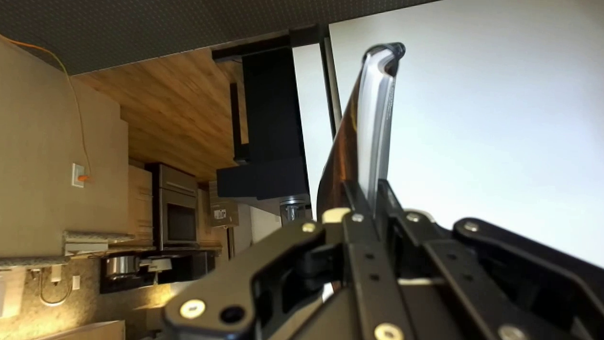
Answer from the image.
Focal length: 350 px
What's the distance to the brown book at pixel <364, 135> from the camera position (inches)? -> 6.3 in.
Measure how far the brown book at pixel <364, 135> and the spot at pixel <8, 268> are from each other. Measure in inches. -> 71.3 in.
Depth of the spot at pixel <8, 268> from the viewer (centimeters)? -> 143.6 cm.
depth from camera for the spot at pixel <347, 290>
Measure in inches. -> 3.7 in.
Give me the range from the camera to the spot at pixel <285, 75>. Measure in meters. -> 1.702 m.
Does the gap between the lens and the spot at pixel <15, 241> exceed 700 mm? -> Yes.
